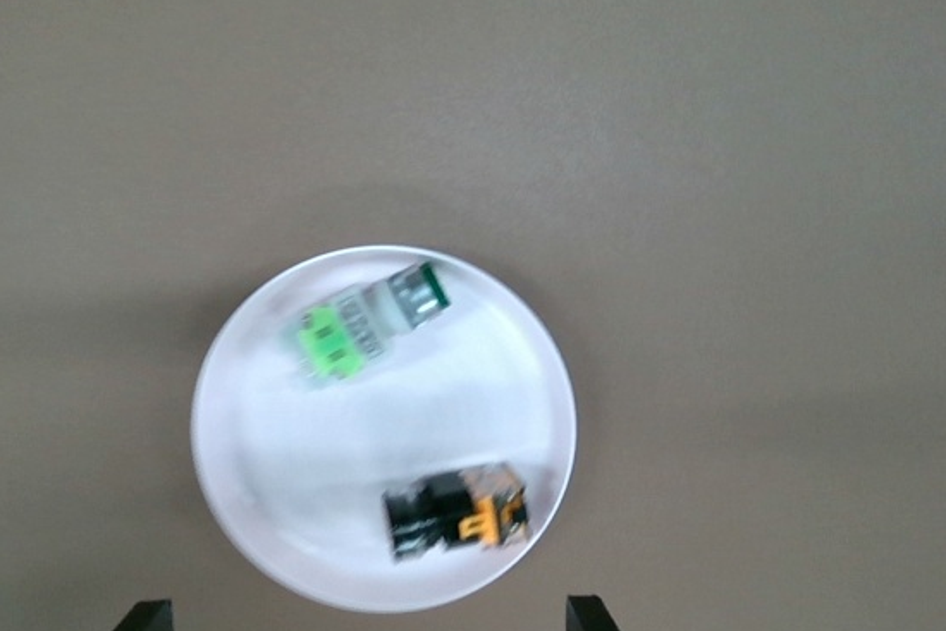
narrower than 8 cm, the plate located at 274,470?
nope

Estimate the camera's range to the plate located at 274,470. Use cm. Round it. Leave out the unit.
35

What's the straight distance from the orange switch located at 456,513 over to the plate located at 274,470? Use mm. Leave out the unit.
100

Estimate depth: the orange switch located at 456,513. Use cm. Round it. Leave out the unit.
31

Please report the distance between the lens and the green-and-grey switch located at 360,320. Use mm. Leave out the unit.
300

